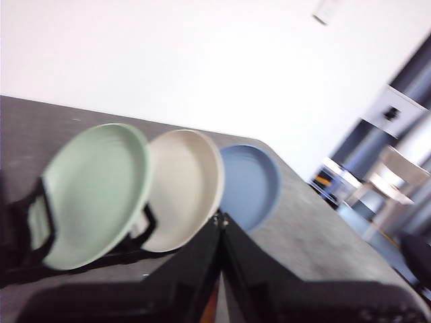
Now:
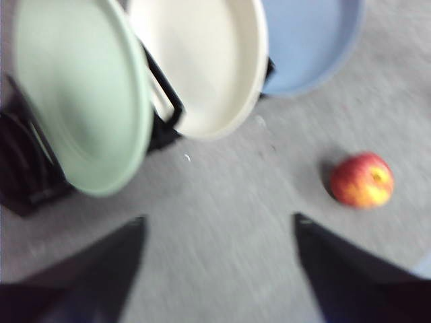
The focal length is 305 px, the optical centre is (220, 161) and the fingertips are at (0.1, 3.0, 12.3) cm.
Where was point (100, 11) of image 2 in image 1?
[125, 150]
